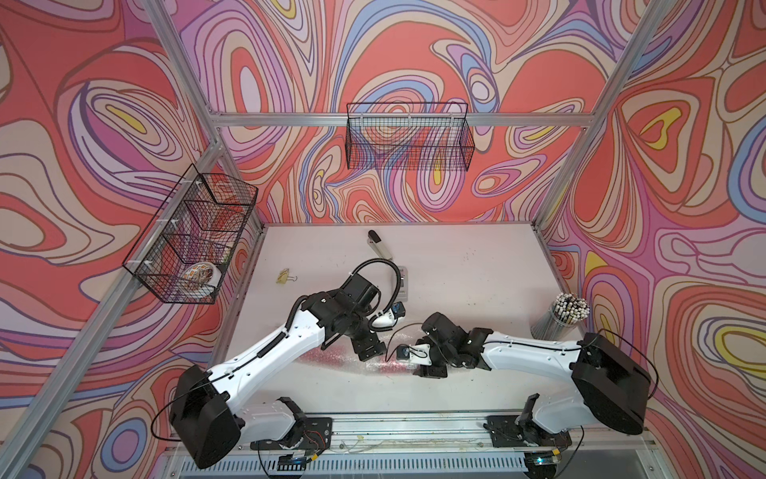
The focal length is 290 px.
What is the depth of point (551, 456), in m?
0.722
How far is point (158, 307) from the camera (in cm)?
72.7
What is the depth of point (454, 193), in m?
1.165
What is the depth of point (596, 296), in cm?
93.1
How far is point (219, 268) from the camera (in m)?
0.739
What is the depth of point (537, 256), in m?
1.130
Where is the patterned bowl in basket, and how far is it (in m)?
(202, 278), 0.733 m
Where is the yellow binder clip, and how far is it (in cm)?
(282, 278), 103.5 cm
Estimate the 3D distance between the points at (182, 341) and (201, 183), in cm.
44.6
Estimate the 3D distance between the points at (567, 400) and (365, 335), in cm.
41.5
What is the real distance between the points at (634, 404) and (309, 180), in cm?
106.4
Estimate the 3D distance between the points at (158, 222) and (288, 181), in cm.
48.1
